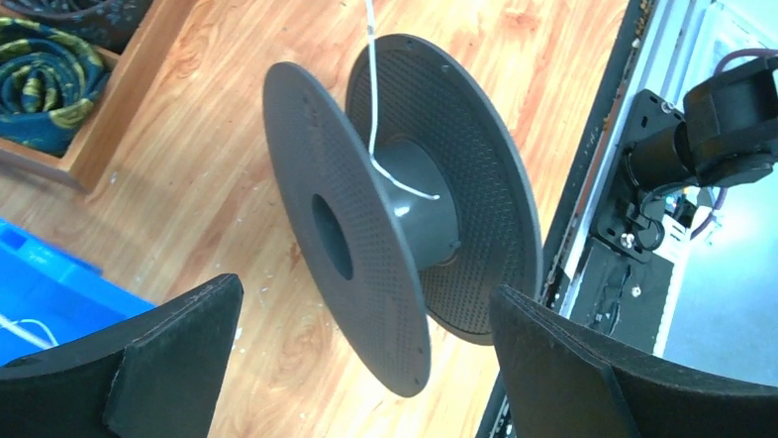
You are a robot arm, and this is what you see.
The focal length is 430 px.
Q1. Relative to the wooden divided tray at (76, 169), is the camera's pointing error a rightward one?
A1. yes

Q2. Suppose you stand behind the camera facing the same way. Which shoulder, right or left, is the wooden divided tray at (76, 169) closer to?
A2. left

